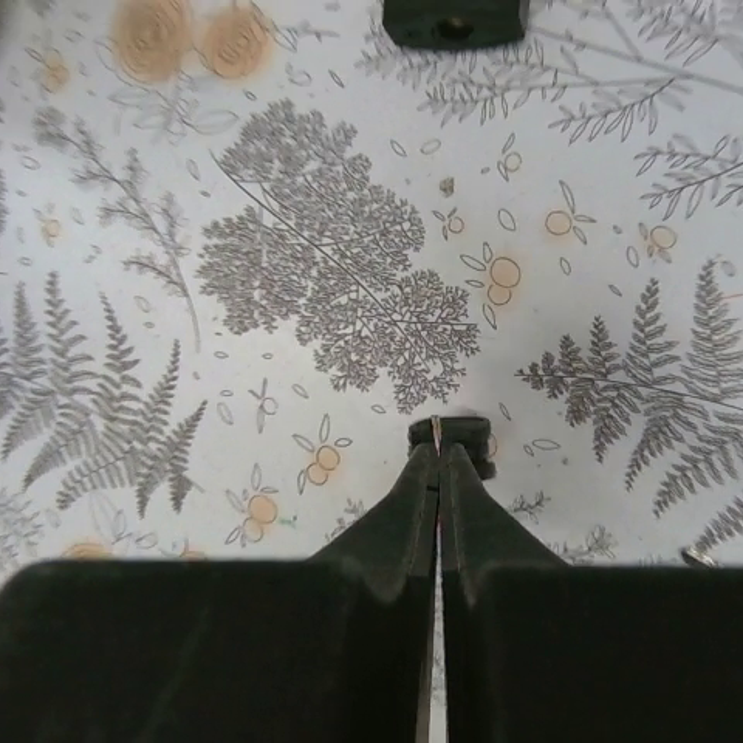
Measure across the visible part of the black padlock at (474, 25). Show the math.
Actual size ≈ 4.6 cm
Edges: (384, 25), (525, 25)
Size in the image = 525 - 384 = 141 px
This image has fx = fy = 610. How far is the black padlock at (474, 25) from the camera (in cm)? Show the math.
Depth = focal length * actual size / size in the image = 610 * 4.6 / 141 = 19.9 cm
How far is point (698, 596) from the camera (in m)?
0.034
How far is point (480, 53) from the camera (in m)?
0.208
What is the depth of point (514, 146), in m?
0.206
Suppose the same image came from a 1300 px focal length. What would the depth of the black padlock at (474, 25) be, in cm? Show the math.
Depth = focal length * actual size / size in the image = 1300 * 4.6 / 141 = 42.4 cm
